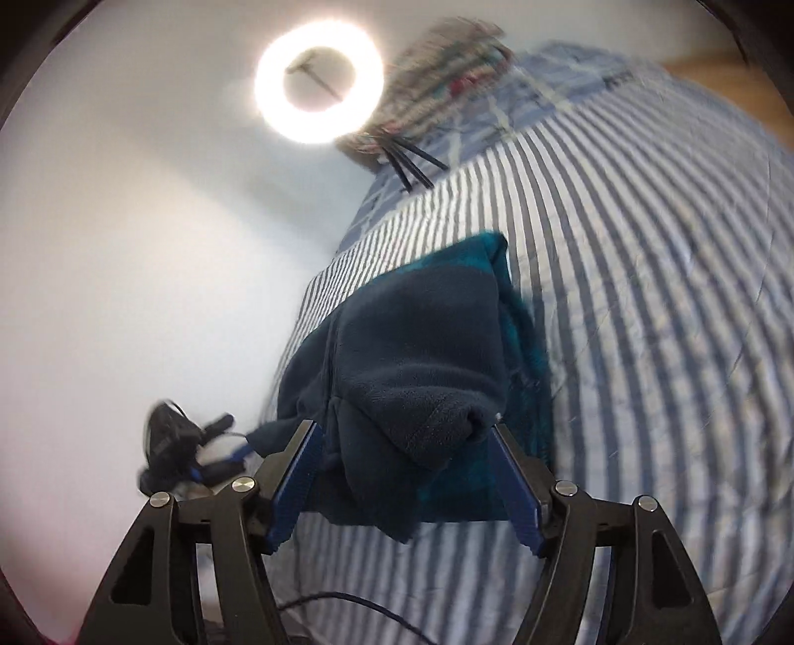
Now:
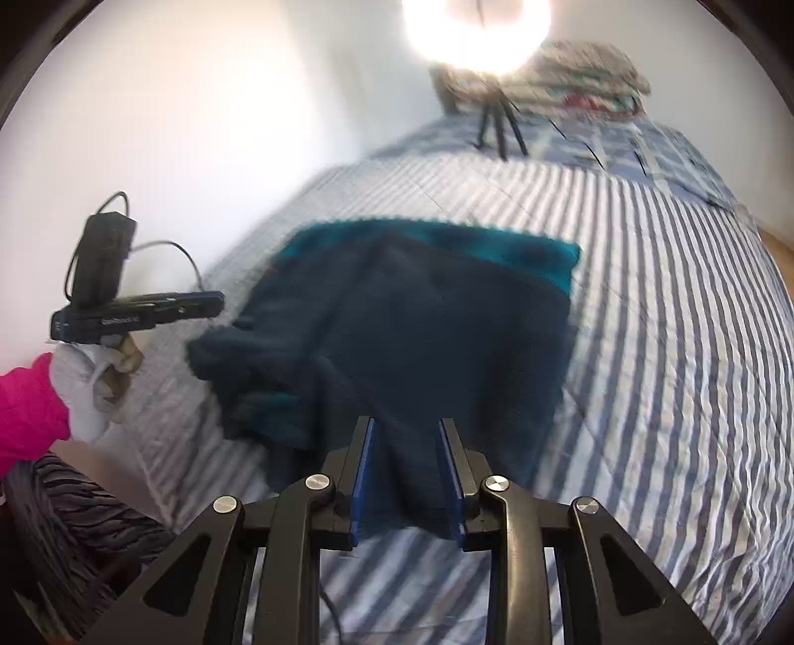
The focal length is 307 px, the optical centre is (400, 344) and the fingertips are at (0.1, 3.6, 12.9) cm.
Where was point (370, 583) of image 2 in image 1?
[458, 604]
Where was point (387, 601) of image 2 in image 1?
[477, 616]
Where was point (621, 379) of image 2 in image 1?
[598, 317]
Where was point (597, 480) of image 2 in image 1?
[617, 426]
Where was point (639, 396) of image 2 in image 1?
[622, 320]
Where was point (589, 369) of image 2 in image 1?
[564, 329]
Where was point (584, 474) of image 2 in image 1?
[600, 426]
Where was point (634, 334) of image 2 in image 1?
[592, 265]
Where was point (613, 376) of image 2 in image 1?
[589, 320]
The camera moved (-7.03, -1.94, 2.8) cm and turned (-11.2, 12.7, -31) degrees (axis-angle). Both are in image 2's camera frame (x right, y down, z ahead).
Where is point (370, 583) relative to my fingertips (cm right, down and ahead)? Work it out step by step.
Match in image 1: (458, 604)
Lens distortion: too large to triangulate
Estimated depth ≈ 15.6 cm
Right of the camera ≈ -2.0 cm
Down from the camera ≈ 15.8 cm
From the fingertips = (right, down, depth) - fingertips = (-2.0, 15.8, 15.6) - (0.1, 3.6, 12.9) = (-2.1, 12.2, 2.7) cm
Between the fingers? no
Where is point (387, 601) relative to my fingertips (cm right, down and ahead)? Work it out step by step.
Match in image 1: (477, 616)
Lens distortion: too large to triangulate
Estimated depth ≈ 14.6 cm
Right of the camera ≈ -0.8 cm
Down from the camera ≈ 16.7 cm
From the fingertips = (right, down, depth) - fingertips = (-0.8, 16.7, 14.6) - (0.1, 3.6, 12.9) = (-0.9, 13.1, 1.7) cm
Between the fingers? no
